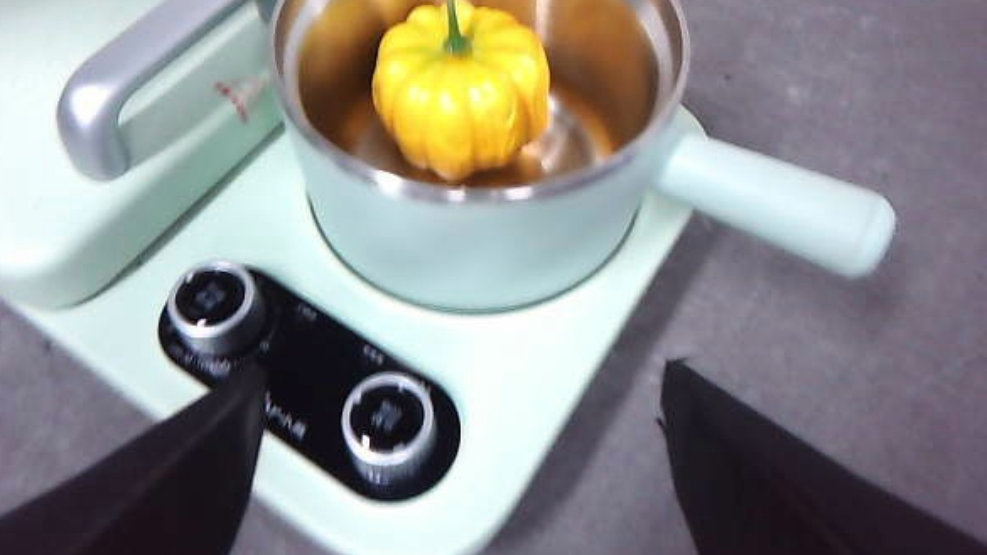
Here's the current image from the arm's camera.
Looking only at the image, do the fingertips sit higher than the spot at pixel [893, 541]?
yes
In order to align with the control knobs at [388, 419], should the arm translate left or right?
left
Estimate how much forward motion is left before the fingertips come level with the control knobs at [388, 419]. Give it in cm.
11.9
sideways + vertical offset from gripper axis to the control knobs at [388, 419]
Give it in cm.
left by 2.6, down by 9.5
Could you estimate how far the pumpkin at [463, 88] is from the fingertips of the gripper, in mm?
209
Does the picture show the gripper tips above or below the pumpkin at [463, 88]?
below
